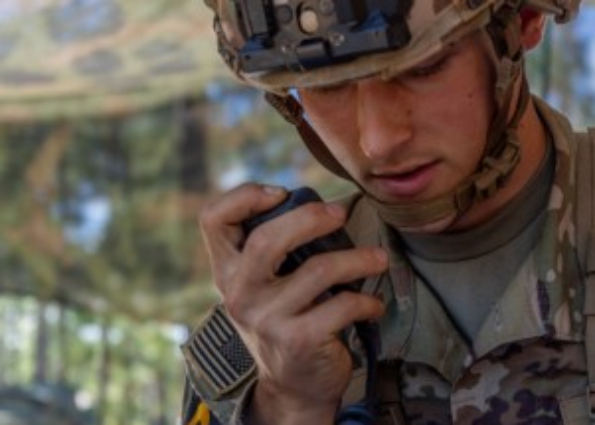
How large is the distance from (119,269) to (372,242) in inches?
223

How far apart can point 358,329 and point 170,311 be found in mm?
5981

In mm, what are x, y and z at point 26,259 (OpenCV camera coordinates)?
(-1304, 229, 7948)

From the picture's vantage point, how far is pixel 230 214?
1.94 meters

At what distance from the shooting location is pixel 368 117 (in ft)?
6.12

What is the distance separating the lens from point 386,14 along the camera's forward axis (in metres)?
1.79

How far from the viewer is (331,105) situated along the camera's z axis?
1907 mm

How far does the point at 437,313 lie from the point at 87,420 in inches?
269

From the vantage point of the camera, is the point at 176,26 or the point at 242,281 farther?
the point at 176,26

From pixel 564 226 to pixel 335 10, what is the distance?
1.70 feet

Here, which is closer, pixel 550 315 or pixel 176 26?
pixel 550 315

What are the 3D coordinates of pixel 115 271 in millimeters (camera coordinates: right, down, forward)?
(-870, 284, 7879)

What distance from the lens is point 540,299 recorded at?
2.07 meters

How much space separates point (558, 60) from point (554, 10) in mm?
4445

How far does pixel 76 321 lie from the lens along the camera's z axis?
10.6 meters

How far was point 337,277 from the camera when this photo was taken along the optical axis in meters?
1.85

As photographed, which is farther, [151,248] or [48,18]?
[151,248]

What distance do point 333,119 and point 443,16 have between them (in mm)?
180

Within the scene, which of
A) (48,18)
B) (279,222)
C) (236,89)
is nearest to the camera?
(279,222)

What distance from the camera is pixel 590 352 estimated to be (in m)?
1.99

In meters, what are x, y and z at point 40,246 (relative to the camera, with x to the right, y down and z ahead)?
(-1.24, 0.16, 7.94)

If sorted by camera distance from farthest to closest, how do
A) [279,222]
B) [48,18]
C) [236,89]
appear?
[236,89] > [48,18] > [279,222]

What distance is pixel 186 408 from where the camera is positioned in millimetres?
2263
